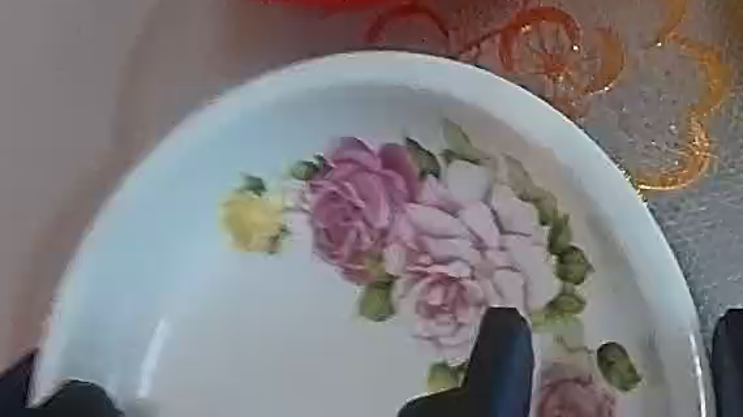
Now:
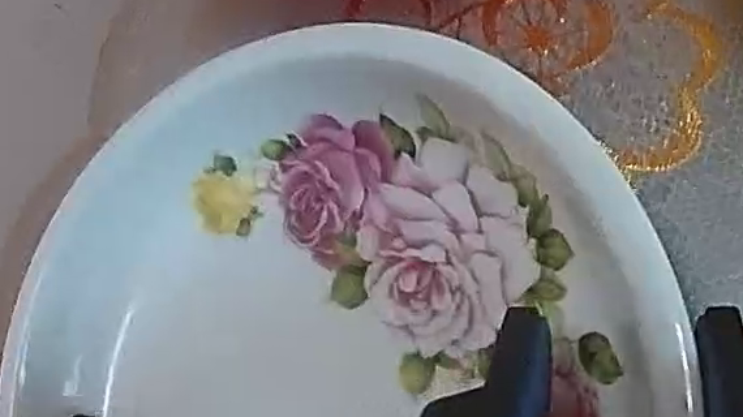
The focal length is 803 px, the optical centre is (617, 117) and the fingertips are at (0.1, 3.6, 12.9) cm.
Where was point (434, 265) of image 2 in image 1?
[459, 280]
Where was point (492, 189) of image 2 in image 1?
[514, 209]
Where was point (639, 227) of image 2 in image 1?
[654, 243]
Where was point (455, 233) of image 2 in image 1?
[480, 250]
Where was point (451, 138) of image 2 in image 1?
[475, 160]
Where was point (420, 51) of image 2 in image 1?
[443, 78]
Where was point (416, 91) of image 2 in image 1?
[440, 116]
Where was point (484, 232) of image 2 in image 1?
[507, 249]
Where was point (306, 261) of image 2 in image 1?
[335, 276]
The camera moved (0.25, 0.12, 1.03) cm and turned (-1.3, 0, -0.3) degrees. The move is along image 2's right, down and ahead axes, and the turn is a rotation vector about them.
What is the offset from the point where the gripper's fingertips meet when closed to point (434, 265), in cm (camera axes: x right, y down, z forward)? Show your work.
Same point in image 1: (459, 280)
Lens distortion: small
Without the rotation = (459, 280) rotated by (1.3, 0, 0.3) degrees = (459, 260)
Parallax in x = 459 - 434 = 25 px
Pixels from centre = 459 - 617 = -158 px
Depth = (focal length · move right - pixels from centre · move ahead) / parallax = (803 · 0.25 - (-158) · 1.03) / 25 = (200.75 - (-162.74)) / 25 = 363.49 / 25 = 14.5 cm
Right of the camera = (x - centre x) · depth / focal length = (434 - 617) · 14.5 / 803 = -3.3 cm
Down from the camera = (y - centre y) · depth / focal length = (265 - 117) · 14.5 / 803 = 2.7 cm
Offset = (right, down, depth) - fingertips = (-3.3, 2.7, 14.5) - (0.1, 3.6, 12.9) = (-3.4, -0.9, 1.6) cm
Would the fingertips close on that exact spot? no
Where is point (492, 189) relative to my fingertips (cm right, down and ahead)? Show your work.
Same point in image 1: (514, 209)
Lens distortion: small
Without the rotation = (514, 209) rotated by (1.3, 0, 0.3) degrees = (514, 190)
Parallax in x = 514 - 492 = 22 px
Pixels from centre = 514 - 617 = -103 px
Depth = (focal length · move right - pixels from centre · move ahead) / parallax = (803 · 0.25 - (-103) · 1.03) / 22 = (200.75 - (-106.09)) / 22 = 306.84 / 22 = 13.9 cm
Right of the camera = (x - centre x) · depth / focal length = (492 - 617) · 13.9 / 803 = -2.2 cm
Down from the camera = (y - centre y) · depth / focal length = (189 - 117) · 13.9 / 803 = 1.2 cm
Offset = (right, down, depth) - fingertips = (-2.2, 1.2, 13.9) - (0.1, 3.6, 12.9) = (-2.3, -2.4, 1.0) cm
Would the fingertips close on that exact spot? no
